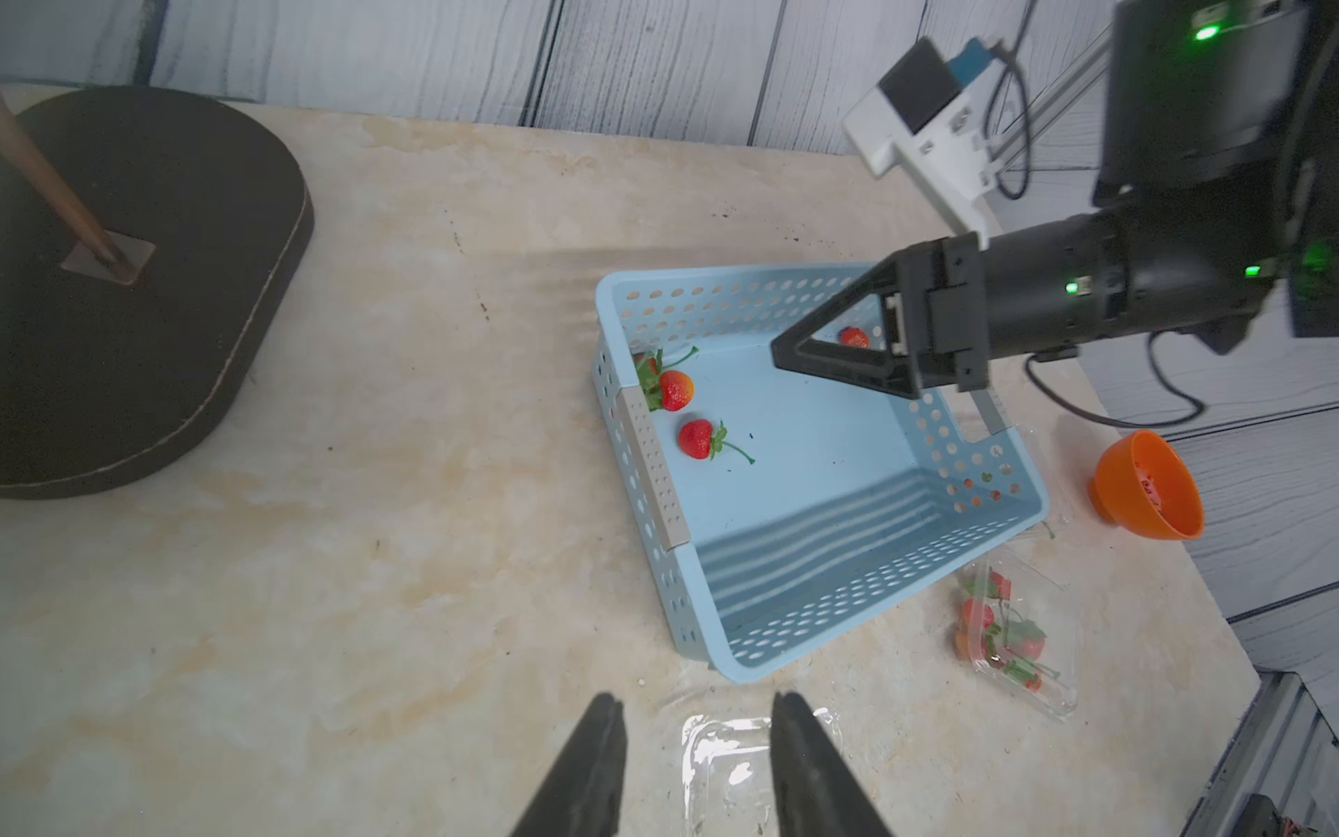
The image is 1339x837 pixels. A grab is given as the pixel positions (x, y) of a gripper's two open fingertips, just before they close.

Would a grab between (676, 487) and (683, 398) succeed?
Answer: No

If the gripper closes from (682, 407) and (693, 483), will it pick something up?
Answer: No

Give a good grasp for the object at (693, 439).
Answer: [[699, 416], [703, 474]]

